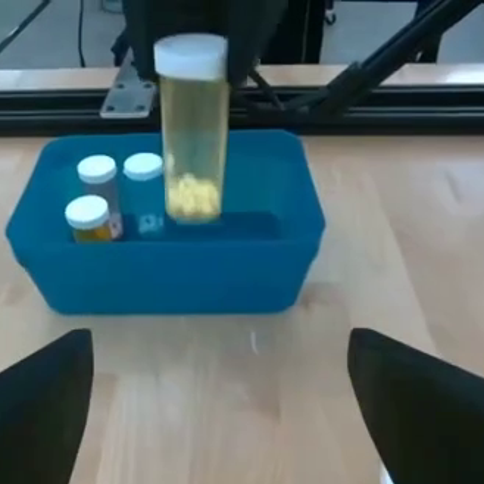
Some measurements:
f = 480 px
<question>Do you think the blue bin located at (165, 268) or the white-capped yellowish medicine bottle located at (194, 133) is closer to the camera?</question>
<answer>the white-capped yellowish medicine bottle</answer>
